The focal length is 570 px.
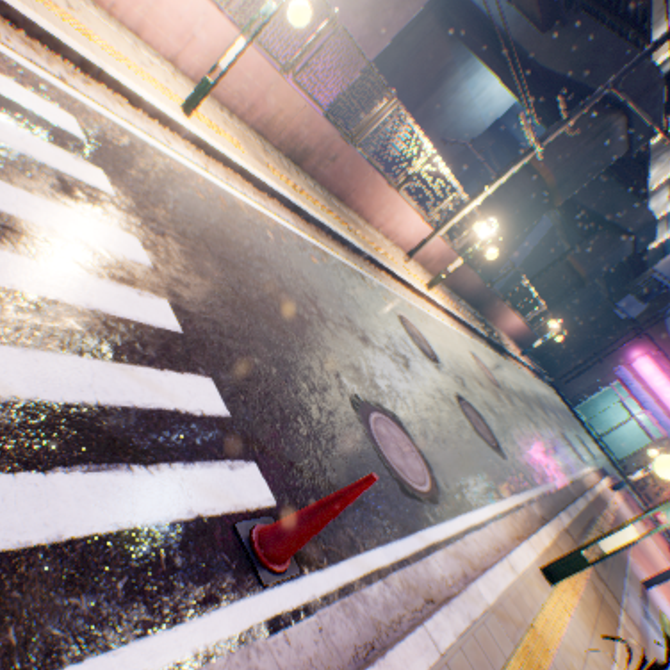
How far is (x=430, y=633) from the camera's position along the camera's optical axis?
12.2 feet

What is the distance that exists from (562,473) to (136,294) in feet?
47.0

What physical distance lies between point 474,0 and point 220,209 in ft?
70.6

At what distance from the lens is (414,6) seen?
12802 mm

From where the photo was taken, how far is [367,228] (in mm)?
14868

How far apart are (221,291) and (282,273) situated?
199cm

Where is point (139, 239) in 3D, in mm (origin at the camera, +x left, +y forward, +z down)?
(1629, 4729, -770)

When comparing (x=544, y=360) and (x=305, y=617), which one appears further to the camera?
(x=544, y=360)

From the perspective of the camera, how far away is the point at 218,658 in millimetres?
2456

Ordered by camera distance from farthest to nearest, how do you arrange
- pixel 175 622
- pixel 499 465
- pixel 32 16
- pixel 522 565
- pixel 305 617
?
pixel 499 465 > pixel 522 565 > pixel 32 16 > pixel 305 617 > pixel 175 622

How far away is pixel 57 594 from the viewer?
2.06 meters

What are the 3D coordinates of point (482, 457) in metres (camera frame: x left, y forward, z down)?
(-2.37, 9.36, 2.03)

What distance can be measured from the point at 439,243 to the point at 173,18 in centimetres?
1127

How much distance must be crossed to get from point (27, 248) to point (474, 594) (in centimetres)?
435

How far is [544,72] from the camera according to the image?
2259cm

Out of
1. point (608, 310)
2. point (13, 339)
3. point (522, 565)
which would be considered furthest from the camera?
point (608, 310)

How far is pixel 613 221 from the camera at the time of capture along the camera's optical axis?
33407 millimetres

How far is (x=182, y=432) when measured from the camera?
3.41 metres

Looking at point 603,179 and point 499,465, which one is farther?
point 603,179

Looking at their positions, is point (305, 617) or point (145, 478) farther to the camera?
point (305, 617)

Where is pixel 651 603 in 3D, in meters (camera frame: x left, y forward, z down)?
(-6.51, 11.81, 5.60)

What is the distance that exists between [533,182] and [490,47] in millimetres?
6574

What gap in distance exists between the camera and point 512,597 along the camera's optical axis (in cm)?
546
